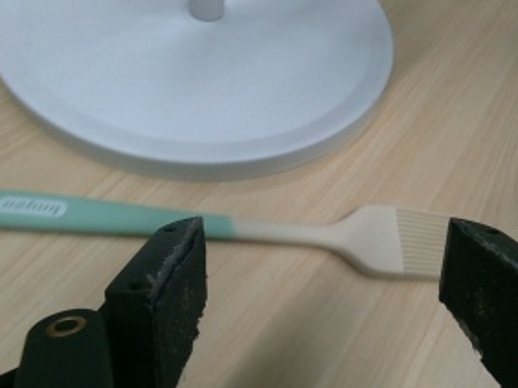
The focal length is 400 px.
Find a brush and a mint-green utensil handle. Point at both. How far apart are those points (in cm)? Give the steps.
Brush: at (386, 238), depth ≈ 16.5 cm
Mint-green utensil handle: at (4, 208), depth ≈ 14.6 cm
Offset in the image plane ≈ 14.5 cm
Depth offset = 16.5 - 14.6 = 1.9 cm
Distance = √(offset in the image plane² + depth offset²) = √(14.5² + 1.9²) = 14.6 cm
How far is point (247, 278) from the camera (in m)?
0.154
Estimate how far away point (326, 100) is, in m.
0.198
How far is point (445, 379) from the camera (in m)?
0.147
